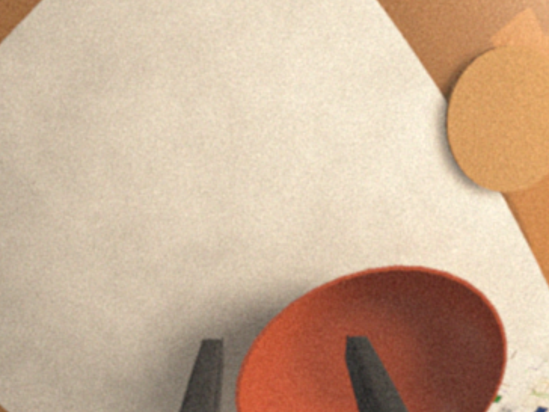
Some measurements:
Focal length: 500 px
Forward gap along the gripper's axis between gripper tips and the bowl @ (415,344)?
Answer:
Around 5.9 inches.
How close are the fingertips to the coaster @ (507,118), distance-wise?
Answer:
Around 8.8 inches.
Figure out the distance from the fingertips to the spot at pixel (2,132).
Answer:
Around 9.2 inches.
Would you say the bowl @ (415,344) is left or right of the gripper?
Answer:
Right.
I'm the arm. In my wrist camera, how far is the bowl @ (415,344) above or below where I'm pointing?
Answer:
Down by 4.1 inches.
